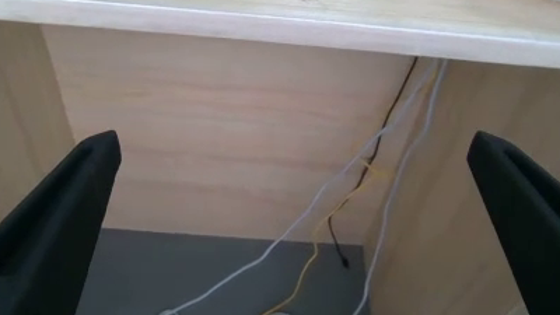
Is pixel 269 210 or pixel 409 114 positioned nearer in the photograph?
pixel 409 114

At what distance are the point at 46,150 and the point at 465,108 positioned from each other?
766mm

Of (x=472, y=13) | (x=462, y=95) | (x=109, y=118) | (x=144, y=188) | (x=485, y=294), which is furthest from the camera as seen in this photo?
(x=144, y=188)

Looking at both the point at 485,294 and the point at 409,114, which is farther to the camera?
the point at 409,114

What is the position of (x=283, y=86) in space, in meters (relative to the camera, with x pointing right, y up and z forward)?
(0.006, 0.140, 0.929)

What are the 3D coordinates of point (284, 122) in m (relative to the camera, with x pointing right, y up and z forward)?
(0.010, 0.072, 0.994)

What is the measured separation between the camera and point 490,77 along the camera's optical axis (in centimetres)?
71.3

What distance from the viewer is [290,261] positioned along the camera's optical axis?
125.0cm

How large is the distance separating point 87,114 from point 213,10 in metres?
0.79

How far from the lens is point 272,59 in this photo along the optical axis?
2.906ft

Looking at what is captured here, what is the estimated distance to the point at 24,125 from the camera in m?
0.78

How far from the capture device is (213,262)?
1.23 meters

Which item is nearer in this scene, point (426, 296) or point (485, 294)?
point (485, 294)

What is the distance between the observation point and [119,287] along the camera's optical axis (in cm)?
116.4

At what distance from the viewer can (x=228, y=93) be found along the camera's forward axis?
3.070 feet

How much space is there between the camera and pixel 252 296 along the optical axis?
3.871 feet

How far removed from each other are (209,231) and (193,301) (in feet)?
0.64

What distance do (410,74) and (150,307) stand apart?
81.9cm

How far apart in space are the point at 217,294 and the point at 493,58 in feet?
3.35

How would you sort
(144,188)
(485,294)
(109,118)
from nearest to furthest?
(485,294) → (109,118) → (144,188)

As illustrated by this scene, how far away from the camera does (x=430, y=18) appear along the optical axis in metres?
0.29

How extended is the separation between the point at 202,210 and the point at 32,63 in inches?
21.96

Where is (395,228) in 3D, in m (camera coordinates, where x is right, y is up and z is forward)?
(0.261, -0.164, 1.057)
